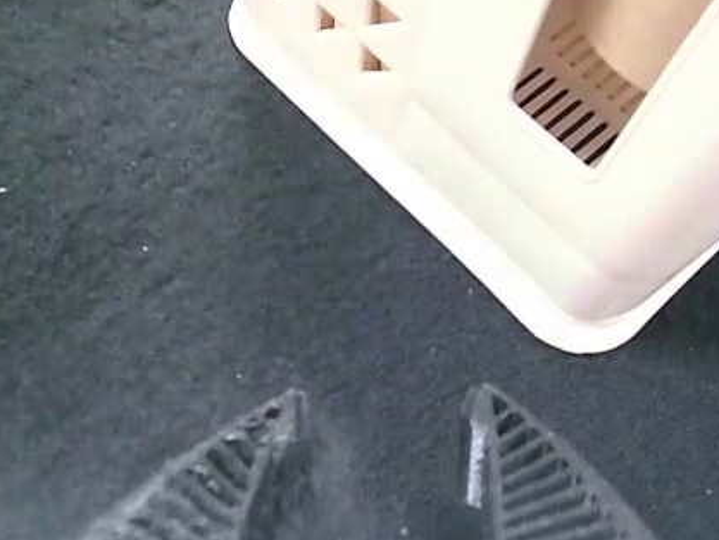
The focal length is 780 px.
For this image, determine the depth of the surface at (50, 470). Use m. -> It's roughly 0.167 m from the lens.
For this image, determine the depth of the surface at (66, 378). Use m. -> It's roughly 0.175 m from the lens.
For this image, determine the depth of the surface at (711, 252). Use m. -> It's roughly 0.206 m from the lens.
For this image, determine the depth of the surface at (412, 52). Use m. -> It's roughly 0.168 m from the lens.
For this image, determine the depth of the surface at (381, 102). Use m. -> It's roughly 0.191 m from the lens.
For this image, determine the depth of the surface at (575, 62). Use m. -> It's roughly 0.185 m from the lens.
